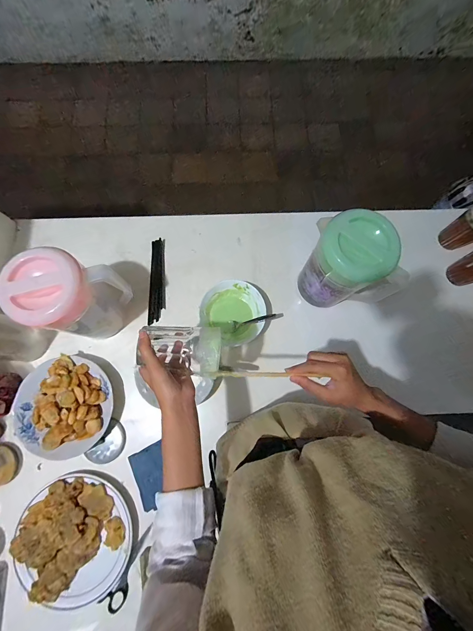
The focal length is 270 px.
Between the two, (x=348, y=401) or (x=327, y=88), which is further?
(x=327, y=88)

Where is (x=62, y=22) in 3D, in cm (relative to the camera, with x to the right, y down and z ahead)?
(-95.2, -160.4, 149.7)

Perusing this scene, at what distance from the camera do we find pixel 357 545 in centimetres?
19.4

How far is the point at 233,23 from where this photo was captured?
151.7 centimetres

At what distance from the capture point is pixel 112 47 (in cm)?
161.3

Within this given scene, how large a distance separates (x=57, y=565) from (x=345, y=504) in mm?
574

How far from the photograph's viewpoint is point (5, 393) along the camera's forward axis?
558 millimetres

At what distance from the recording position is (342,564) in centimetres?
18.8

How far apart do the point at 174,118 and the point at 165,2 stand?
513mm

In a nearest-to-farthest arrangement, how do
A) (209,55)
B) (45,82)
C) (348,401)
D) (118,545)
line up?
(348,401)
(118,545)
(45,82)
(209,55)

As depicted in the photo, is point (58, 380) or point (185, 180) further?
point (185, 180)

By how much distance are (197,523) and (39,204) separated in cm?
212.2

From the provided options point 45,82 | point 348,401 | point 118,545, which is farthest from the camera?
point 45,82

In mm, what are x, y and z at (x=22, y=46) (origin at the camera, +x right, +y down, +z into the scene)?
(-1272, -1597, 1623)

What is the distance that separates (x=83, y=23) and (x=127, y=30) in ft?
0.75

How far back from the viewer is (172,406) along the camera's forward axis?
14.14 inches

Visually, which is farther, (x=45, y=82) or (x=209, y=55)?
(x=209, y=55)

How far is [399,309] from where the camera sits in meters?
0.71

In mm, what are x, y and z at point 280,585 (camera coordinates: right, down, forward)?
(29, 178, 180)

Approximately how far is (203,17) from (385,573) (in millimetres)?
2282

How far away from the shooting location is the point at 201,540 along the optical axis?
321 mm

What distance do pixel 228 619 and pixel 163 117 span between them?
2.23 m

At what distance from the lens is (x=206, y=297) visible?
60.4 cm
